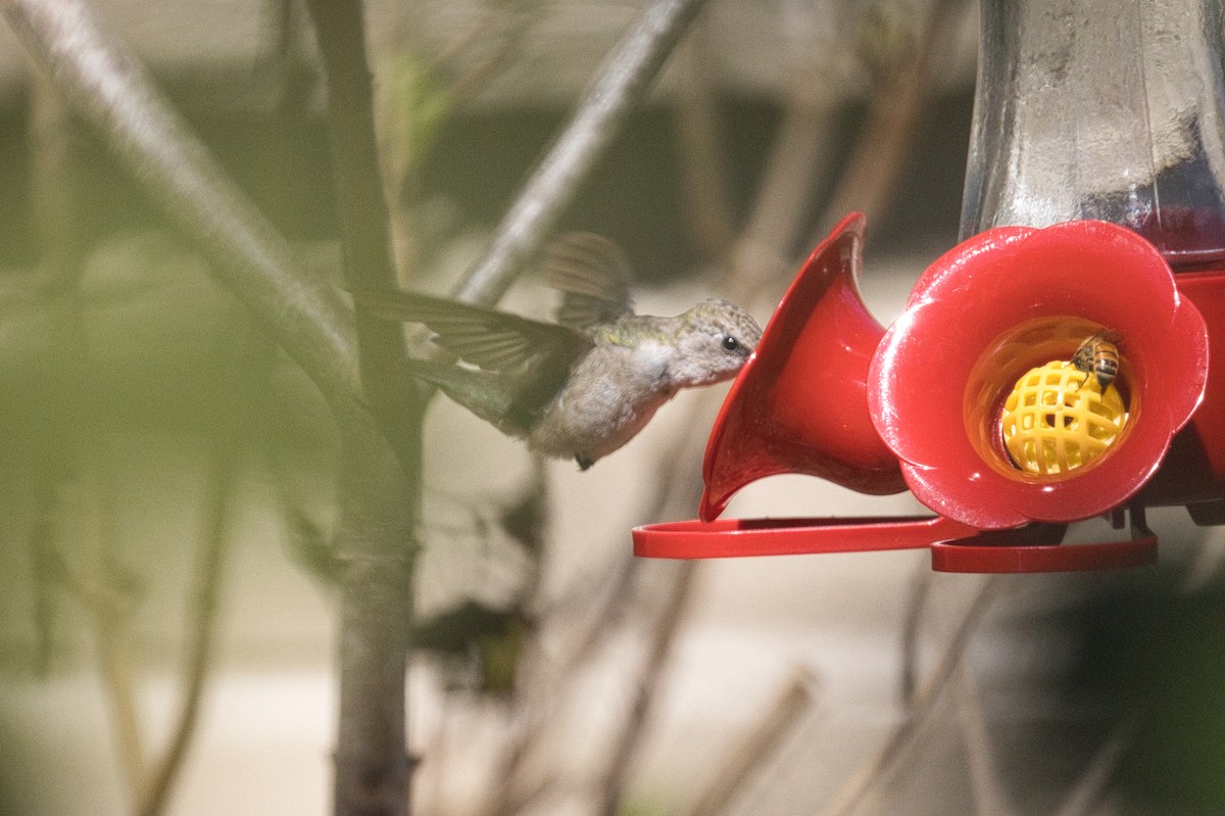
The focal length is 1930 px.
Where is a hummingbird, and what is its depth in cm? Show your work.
Pixel: (576, 354)
Edge pixels: (410, 357), (755, 347)
Span in pixels = √((755 − 410)² + (357 − 347)²) = 345 px
Physical span ≈ 7.6 cm
Depth = focal length × physical span / span in pixels = 1930 × 7.6 / 345 = 42.5 cm
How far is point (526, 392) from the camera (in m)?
0.433
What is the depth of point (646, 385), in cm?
42.5
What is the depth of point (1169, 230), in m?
0.345
